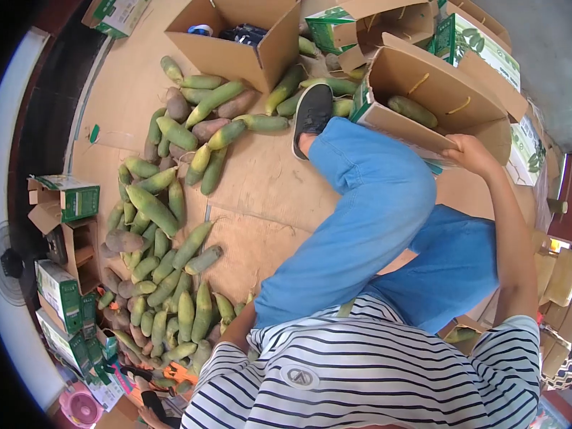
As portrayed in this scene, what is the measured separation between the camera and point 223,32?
23.16 inches

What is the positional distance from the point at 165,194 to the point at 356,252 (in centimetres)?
67.6

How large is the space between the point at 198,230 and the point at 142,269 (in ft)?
0.979

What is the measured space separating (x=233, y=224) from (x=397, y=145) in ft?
1.906

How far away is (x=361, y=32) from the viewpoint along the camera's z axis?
1.741ft

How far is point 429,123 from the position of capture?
458 mm

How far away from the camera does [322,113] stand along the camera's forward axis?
562 mm

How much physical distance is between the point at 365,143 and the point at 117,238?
81.7 centimetres

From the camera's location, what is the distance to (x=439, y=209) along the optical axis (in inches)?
19.35

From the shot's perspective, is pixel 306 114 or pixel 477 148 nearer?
pixel 477 148

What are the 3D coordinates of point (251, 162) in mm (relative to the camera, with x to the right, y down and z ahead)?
(-115, -168, 705)

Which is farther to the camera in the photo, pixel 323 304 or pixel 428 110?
pixel 428 110

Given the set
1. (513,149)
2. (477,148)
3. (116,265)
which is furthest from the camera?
(116,265)

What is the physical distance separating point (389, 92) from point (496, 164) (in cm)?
31.6

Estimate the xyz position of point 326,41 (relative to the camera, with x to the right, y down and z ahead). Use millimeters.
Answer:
(113, -562, 544)

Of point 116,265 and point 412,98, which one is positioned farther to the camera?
point 116,265

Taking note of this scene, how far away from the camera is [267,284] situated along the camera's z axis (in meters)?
0.409

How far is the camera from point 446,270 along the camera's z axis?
32.4cm

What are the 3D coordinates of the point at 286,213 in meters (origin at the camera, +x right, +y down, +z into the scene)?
(0.003, -0.002, 0.713)

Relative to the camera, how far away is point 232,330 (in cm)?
42.2

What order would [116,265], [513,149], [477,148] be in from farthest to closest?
1. [116,265]
2. [513,149]
3. [477,148]

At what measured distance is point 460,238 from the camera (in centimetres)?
32.9

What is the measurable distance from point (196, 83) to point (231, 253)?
2.062ft
